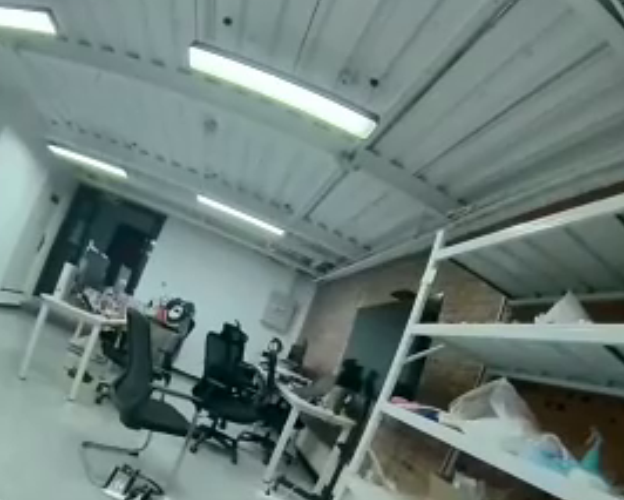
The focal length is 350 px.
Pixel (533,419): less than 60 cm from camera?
No.
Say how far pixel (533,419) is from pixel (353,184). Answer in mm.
approx 2687 mm
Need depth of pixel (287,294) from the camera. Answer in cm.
The camera is 477.8 cm from pixel (287,294).
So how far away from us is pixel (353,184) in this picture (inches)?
About 138.6 in from the camera.
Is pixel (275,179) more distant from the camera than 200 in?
No.
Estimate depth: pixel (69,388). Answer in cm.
About 230.7 cm from the camera.
